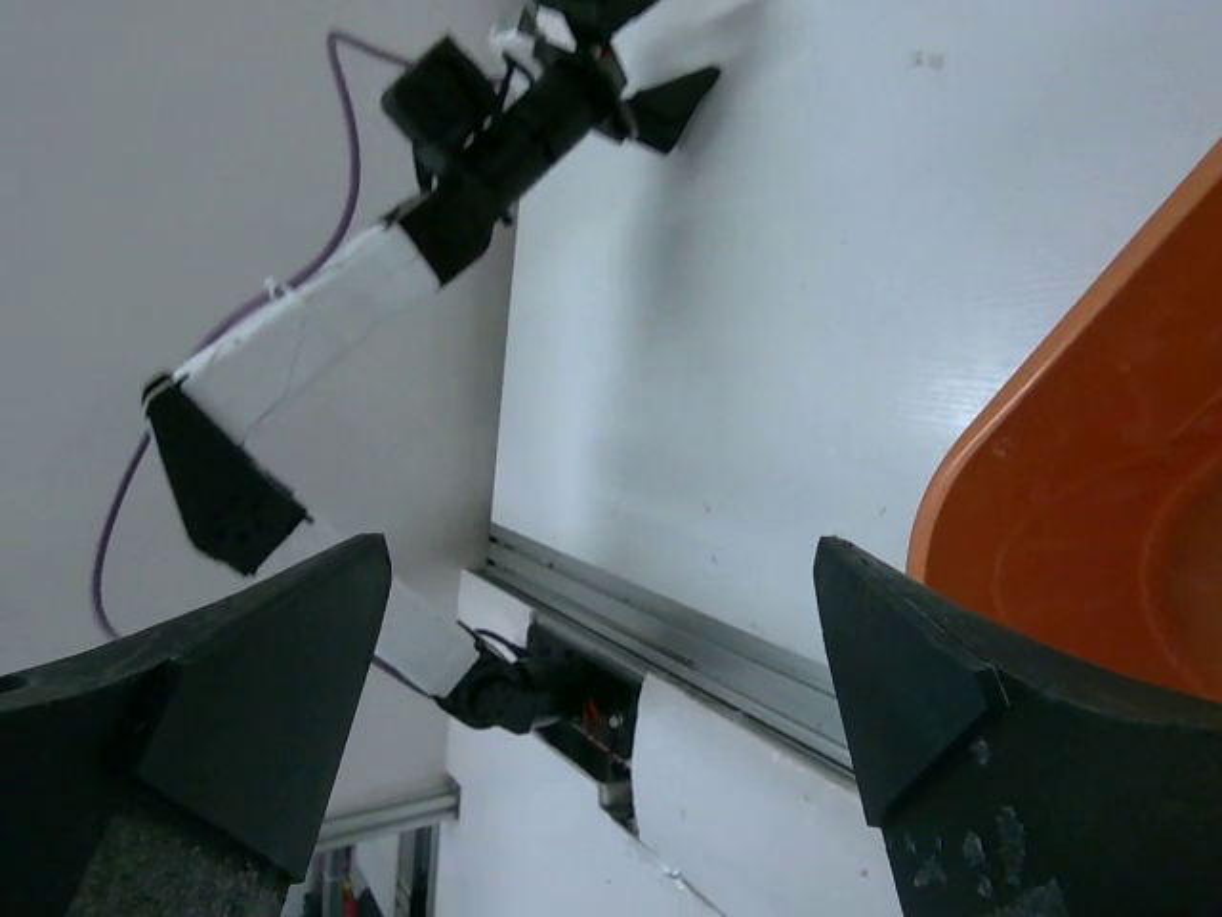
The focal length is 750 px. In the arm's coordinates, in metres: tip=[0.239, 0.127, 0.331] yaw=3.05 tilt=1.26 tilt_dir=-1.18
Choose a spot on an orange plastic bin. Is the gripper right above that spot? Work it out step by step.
Orange plastic bin: at (1098, 488)
Going straight down, the gripper lands at: (1190, 553)
Error right in the image: about -0.003 m
Error up in the image: about 0.024 m
Image right, in the arm's axes = (cos(yaw), sin(yaw)) = (cos(3.05), sin(3.05)) = (-0.996, 0.091)
Image up, in the arm's axes = (-sin(yaw), cos(yaw)) = (-0.091, -0.996)
Move = error right * image right + error up * image up = -0.003 * (-0.996, 0.091) + 0.024 * (-0.091, -0.996) = (0.001, -0.024) m
Goal = tip + move = (0.239, 0.127) + (0.001, -0.024) = (0.240, 0.103) m
Length of the move = sqrt(0.001^2 + (-0.024)^2) = 0.024 m
Lined up (within 0.02 m)? 0.024 >= 0.02, so no
